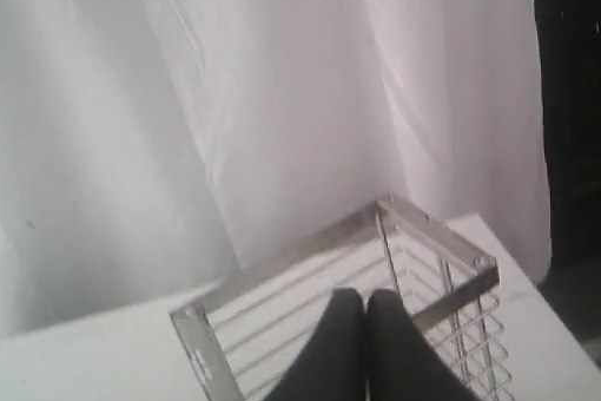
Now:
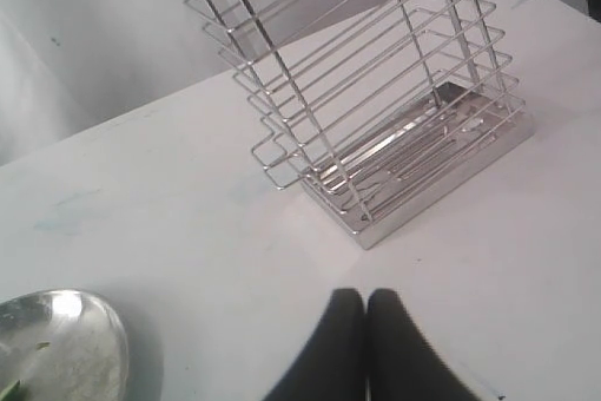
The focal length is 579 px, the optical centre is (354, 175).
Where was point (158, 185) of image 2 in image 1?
out of view
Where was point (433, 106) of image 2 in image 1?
out of view
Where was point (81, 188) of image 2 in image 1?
out of view
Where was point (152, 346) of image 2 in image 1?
out of view
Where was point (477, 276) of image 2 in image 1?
out of view
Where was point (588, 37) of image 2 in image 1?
[579, 373]
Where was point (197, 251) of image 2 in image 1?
out of view
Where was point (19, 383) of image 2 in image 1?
out of view
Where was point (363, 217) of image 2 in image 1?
out of view
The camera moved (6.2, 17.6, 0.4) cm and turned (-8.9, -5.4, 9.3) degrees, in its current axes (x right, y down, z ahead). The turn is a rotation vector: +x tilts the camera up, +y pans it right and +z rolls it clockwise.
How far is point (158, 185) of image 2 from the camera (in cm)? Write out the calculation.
Match in image 1: out of view, so can't triangulate
Depth by eye ≈ 56.9 cm
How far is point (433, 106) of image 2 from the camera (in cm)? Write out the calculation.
Match in image 1: out of view, so can't triangulate
Depth by eye ≈ 49.7 cm
